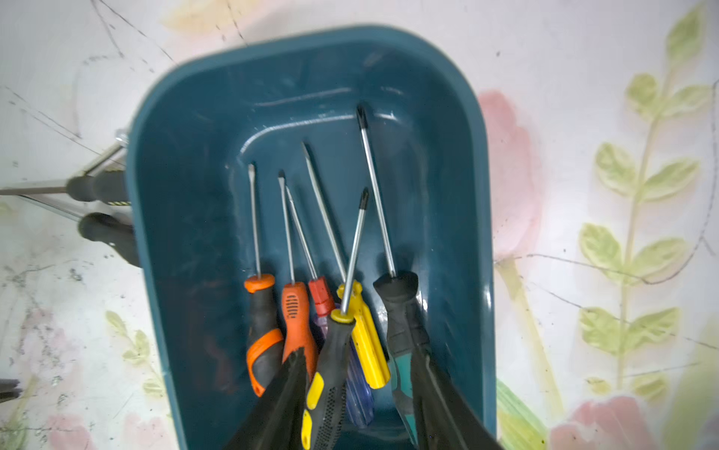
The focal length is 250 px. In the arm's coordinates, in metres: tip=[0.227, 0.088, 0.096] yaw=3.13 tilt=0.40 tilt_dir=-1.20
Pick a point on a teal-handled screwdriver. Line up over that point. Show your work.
Teal-handled screwdriver: pixel (395, 286)
Spot straight below the gripper: (376, 285)
Offset right in the picture ≈ 0.014 m
Offset up in the picture ≈ 0.008 m
Picture right, in the arm's axes = (cos(yaw), sin(yaw)) = (cos(3.13), sin(3.13)) = (-1.000, 0.012)
Picture up, in the arm's axes = (-sin(yaw), cos(yaw)) = (-0.012, -1.000)
Move = offset right * picture right + offset up * picture up = 0.014 * (-1.000, 0.012) + 0.008 * (-0.012, -1.000) = (-0.014, -0.008) m
New position = tip + move = (0.227, 0.088) + (-0.014, -0.008) = (0.213, 0.080) m
Length of the move = sqrt((-0.014)^2 + (-0.008)^2) = 0.016 m
Lined up before moving (within 0.02 m)? 0.016 < 0.02, so yes
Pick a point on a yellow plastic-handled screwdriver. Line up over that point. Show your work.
Yellow plastic-handled screwdriver: pixel (365, 338)
Spot straight below the gripper: (376, 285)
Offset right in the picture ≈ -0.006 m
Offset up in the picture ≈ -0.030 m
Picture right, in the arm's axes = (cos(yaw), sin(yaw)) = (cos(3.13), sin(3.13)) = (-1.000, 0.012)
Picture up, in the arm's axes = (-sin(yaw), cos(yaw)) = (-0.012, -1.000)
Move = offset right * picture right + offset up * picture up = -0.006 * (-1.000, 0.012) + (-0.030) * (-0.012, -1.000) = (0.006, 0.030) m
New position = tip + move = (0.227, 0.088) + (0.006, 0.030) = (0.233, 0.118) m
Length of the move = sqrt(0.006^2 + 0.030^2) = 0.031 m
Lined up before moving (within 0.02 m)? 0.031 >= 0.02, so no
